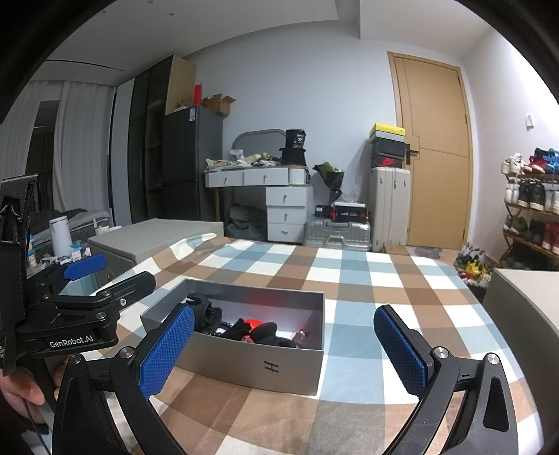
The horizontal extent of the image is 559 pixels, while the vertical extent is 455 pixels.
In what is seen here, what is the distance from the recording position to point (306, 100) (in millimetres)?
1837

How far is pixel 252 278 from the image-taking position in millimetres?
412

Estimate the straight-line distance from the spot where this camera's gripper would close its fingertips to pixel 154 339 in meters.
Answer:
0.08

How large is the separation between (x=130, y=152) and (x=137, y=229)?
7.695 ft

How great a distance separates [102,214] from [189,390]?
1.84 metres

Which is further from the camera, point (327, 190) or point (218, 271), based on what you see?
point (327, 190)

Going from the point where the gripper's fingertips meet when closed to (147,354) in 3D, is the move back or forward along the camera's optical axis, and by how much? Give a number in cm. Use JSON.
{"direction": "back", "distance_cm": 6.9}

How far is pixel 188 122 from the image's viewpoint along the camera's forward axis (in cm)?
170.6

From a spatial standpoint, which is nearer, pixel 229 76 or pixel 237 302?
pixel 237 302

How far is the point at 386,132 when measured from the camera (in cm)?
140.4

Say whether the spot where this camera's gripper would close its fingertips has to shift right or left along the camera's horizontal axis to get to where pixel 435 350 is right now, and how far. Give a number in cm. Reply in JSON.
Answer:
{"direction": "right", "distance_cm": 5.8}

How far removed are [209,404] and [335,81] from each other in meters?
2.44

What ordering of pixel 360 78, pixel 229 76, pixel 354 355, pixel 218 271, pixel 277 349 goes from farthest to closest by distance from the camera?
1. pixel 229 76
2. pixel 360 78
3. pixel 218 271
4. pixel 354 355
5. pixel 277 349

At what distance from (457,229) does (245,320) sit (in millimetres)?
2426

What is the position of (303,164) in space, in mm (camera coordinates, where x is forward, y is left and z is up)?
(1716, -151, 652)

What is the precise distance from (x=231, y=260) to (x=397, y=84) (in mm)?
2329

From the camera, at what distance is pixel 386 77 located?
153.5 cm

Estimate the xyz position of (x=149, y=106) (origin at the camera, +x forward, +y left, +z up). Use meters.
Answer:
(1.869, 1.681, 1.678)

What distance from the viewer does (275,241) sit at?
6.206ft

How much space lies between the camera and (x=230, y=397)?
6.29 inches

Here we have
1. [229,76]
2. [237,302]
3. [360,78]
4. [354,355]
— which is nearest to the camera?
[354,355]

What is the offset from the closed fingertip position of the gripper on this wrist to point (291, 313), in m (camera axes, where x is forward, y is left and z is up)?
(0.120, -0.007, -0.048)

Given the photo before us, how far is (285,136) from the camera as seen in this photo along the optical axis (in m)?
1.94

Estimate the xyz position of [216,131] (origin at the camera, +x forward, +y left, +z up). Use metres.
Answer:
(2.027, 0.746, 1.200)

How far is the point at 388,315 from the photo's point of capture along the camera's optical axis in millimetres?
91

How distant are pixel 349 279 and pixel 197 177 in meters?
1.88

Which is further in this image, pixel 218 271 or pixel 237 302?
pixel 218 271
